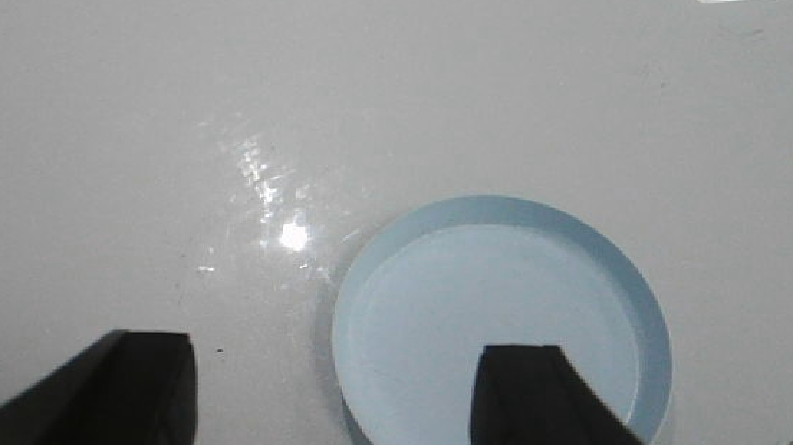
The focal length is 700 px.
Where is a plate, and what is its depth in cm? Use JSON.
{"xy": [464, 274], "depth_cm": 43.4}
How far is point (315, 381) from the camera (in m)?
0.41
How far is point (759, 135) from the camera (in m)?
0.47
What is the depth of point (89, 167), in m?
0.49
